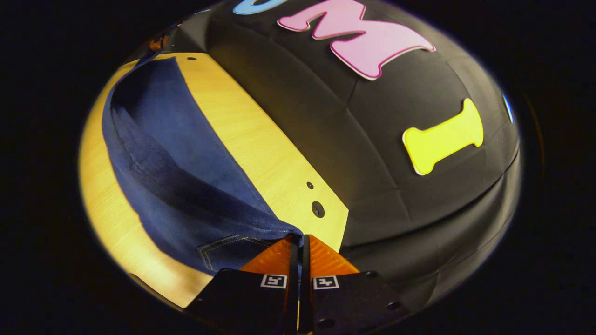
Checking: how far is the spot at (377, 164) from my camera right now? Answer in a sentence.

The spot at (377, 164) appears at a camera distance of 37.8 centimetres.

Checking: how far is the spot at (377, 170) from my camera right now? Answer in a sentence.

The spot at (377, 170) appears at a camera distance of 38.9 centimetres.

Checking: how far is the spot at (259, 96) from my camera right now? Answer in a sentence.

The spot at (259, 96) appears at a camera distance of 42.2 centimetres.

Checking: how far is the spot at (353, 167) from my camera right now? Answer in a sentence.

The spot at (353, 167) appears at a camera distance of 42.5 centimetres.

Checking: how far is the spot at (421, 213) from my camera right now? Answer in a sentence.

The spot at (421, 213) appears at a camera distance of 38.0 centimetres.

Checking: how far is the spot at (314, 89) from my camera right now? Answer in a sentence.

The spot at (314, 89) appears at a camera distance of 33.3 centimetres.

Can you tell how far the spot at (188, 207) is from the camera? Answer in a sentence.

From where the picture was taken, the spot at (188, 207) is about 13.8 centimetres away.

distance from the spot at (421, 213) to the spot at (377, 164)? Answer in a sentence.

The 3D distance between the spot at (421, 213) and the spot at (377, 164) comes to 29.2 centimetres.

